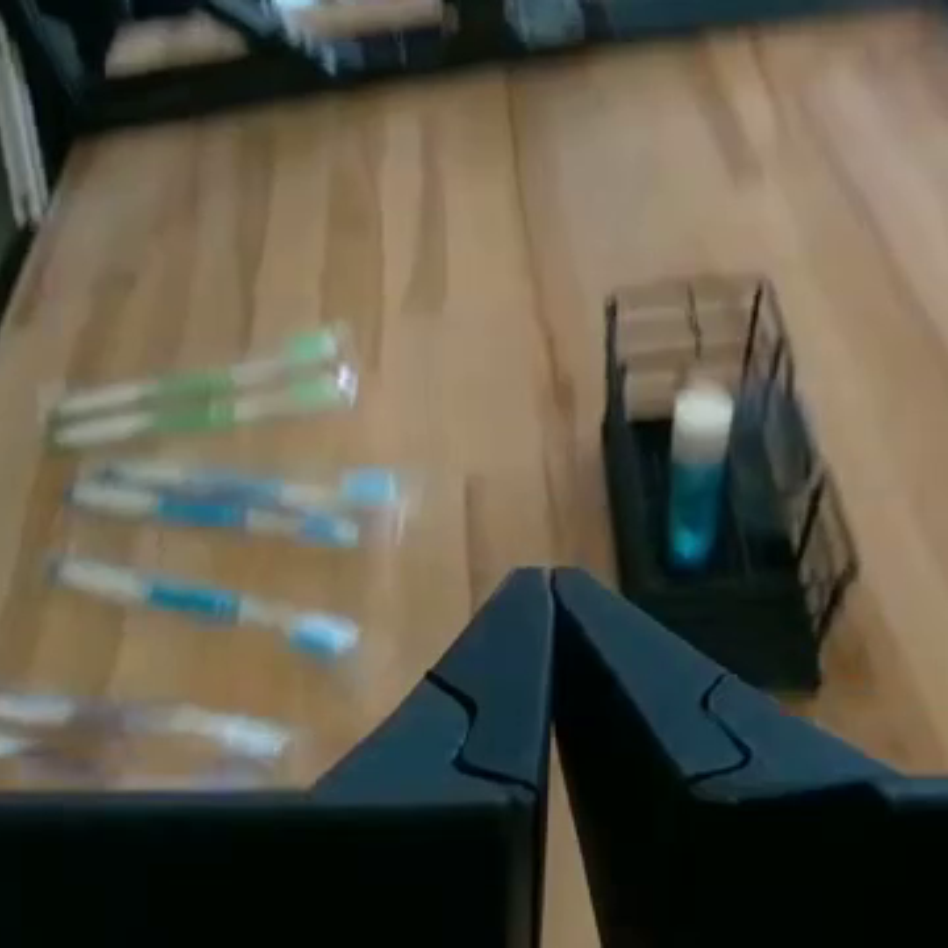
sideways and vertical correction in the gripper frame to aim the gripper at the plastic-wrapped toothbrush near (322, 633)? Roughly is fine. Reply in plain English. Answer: To line the gripper up with the plastic-wrapped toothbrush near (322, 633) in its own frame, it should move 0.09 metres left and 0.17 metres down.
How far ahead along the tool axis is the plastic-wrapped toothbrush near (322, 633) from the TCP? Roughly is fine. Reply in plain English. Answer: Along the tool axis, the plastic-wrapped toothbrush near (322, 633) sits beyond the tool tip by 0.27 metres.
